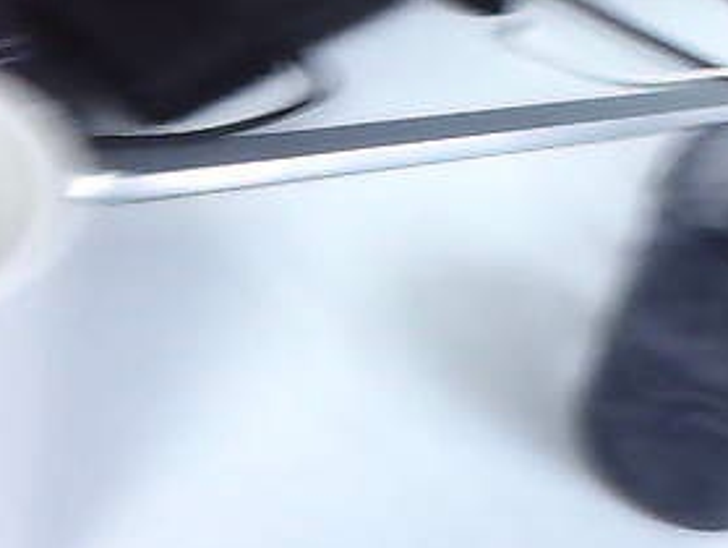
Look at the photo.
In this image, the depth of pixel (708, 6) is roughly 59.1 cm.
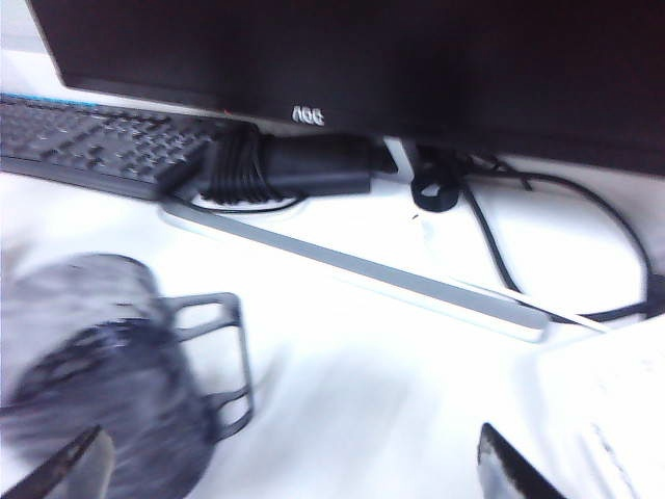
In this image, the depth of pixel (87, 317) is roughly 17.7 cm.
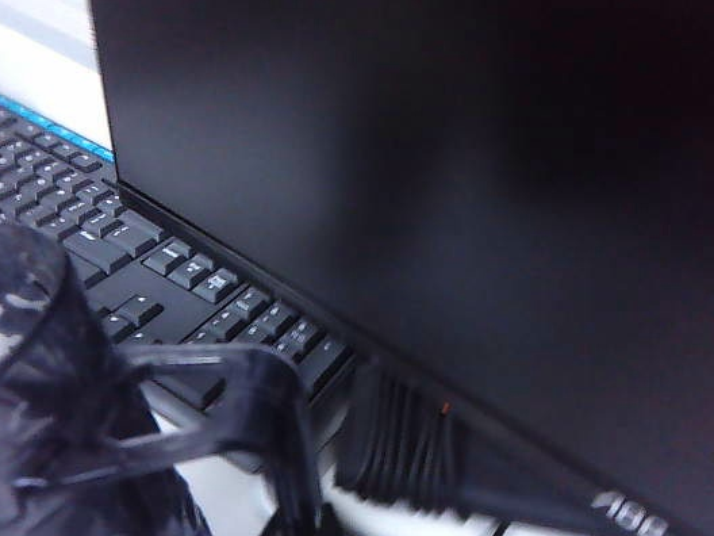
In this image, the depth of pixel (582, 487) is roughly 22.2 cm.
